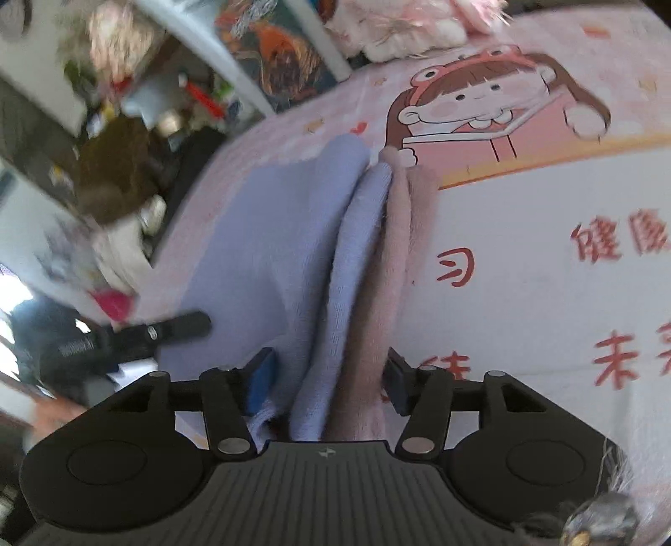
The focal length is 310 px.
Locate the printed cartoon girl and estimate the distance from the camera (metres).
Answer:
[482,105], 0.217 metres

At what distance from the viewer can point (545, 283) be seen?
12.9 cm

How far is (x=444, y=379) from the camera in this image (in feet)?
0.277

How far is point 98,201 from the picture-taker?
561 millimetres

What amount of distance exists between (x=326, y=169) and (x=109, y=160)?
2.210ft

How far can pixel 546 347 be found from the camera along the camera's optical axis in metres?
0.116

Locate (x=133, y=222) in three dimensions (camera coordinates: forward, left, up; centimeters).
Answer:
(62.0, 44.1, 13.2)

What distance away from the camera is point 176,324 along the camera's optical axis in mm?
187

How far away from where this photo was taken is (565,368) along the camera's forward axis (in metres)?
0.105

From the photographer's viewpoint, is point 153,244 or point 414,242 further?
point 153,244

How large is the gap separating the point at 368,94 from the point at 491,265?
0.305 m

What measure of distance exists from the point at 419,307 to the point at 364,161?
0.313 ft

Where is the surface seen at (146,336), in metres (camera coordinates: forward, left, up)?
(0.174, 0.113, -0.036)

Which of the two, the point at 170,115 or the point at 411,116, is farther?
the point at 170,115

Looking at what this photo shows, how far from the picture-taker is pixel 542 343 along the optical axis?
11.8 centimetres

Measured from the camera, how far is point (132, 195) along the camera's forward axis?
0.598m

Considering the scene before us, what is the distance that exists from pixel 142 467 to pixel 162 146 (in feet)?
2.596

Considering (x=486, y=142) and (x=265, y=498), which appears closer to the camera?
(x=265, y=498)
